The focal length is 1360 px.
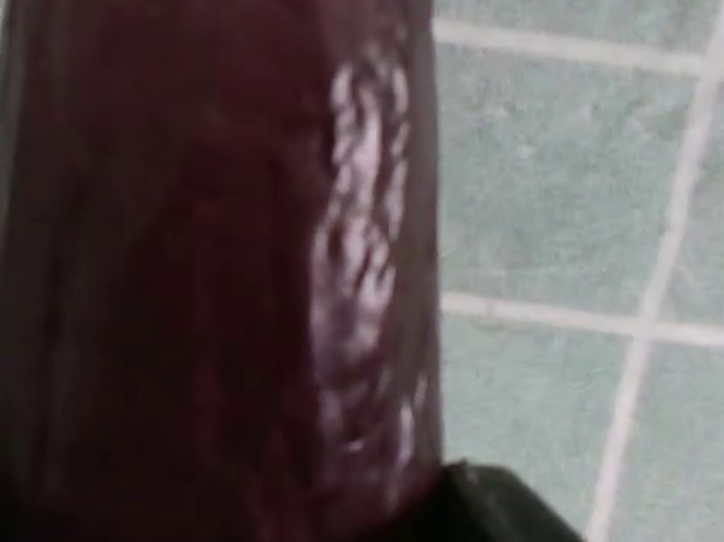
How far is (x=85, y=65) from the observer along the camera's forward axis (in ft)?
0.329

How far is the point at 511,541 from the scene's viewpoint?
101mm

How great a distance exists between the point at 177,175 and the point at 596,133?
0.417ft

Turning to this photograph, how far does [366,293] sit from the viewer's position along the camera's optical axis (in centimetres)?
10.3

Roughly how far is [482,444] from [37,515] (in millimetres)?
132

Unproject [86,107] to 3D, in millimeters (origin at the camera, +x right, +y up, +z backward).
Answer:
(-20, 12, -100)

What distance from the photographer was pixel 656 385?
0.743 ft

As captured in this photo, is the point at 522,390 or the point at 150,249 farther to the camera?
the point at 522,390

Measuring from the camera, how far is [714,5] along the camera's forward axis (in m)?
0.212

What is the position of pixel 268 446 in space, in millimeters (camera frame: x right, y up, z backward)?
(-7, -13, -98)

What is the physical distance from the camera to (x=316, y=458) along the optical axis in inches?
3.94

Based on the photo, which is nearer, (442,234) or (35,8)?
(35,8)

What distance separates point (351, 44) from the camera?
10.1cm

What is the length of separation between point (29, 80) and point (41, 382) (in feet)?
0.077

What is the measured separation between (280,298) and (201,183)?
0.010 metres

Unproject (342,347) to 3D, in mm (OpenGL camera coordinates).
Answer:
(-1, -6, -101)

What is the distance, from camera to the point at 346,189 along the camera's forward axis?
0.332 ft

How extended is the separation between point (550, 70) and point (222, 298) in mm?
124

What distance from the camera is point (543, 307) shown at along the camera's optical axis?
220 millimetres

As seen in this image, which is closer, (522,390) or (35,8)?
(35,8)

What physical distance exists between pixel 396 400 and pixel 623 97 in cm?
12.0
